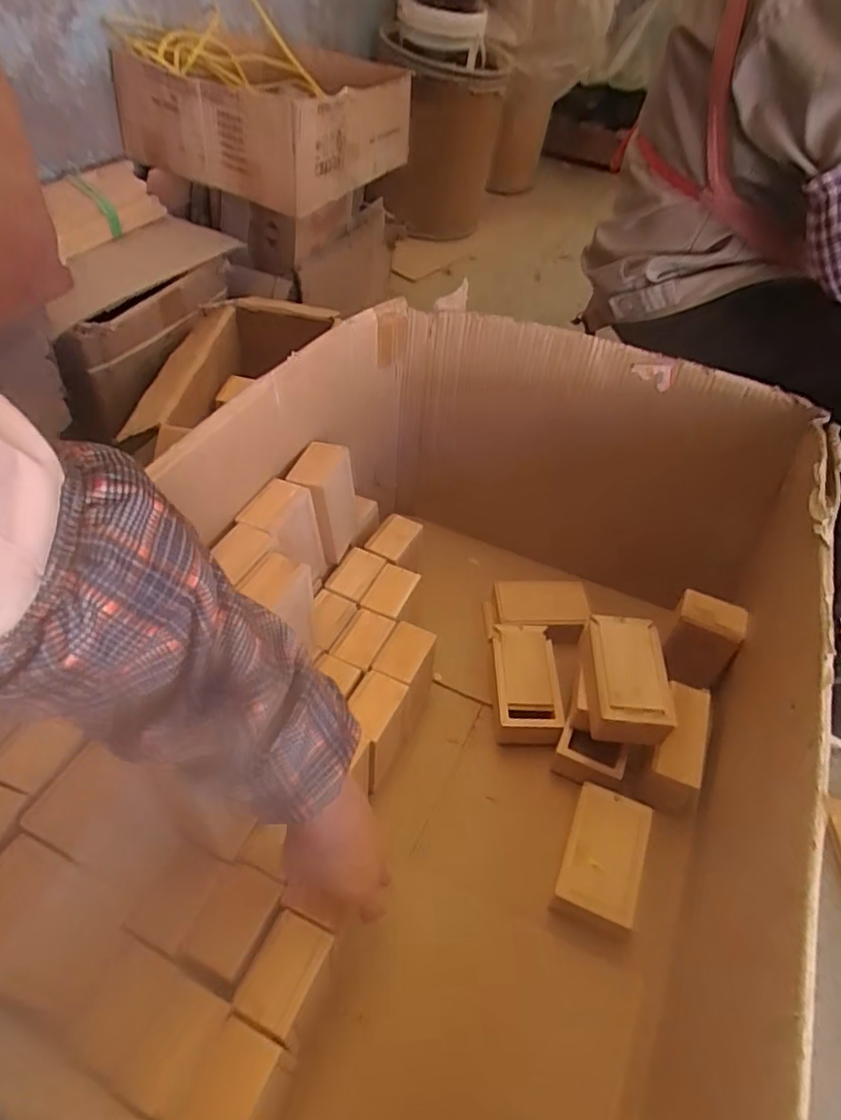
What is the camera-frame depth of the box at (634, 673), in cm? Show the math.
Opposite edges: (620, 617), (635, 745)
Physical span across the line of sight ≈ 14.0 cm
Span in pixels = √((635 − 620)² + (745 − 617)²) = 129 px
Focal length ≈ 640 px
Distance from the camera = focal length × physical span / span in pixels = 640 × 14.0 / 129 = 69.5 cm
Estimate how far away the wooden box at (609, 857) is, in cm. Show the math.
Opposite edges: (622, 795), (590, 920)
Physical span across the line of sight ≈ 13.2 cm
Span in pixels = √((622 − 590)² + (920 − 795)²) = 129 px
Distance from the camera = focal length × physical span / span in pixels = 640 × 13.2 / 129 = 65.5 cm
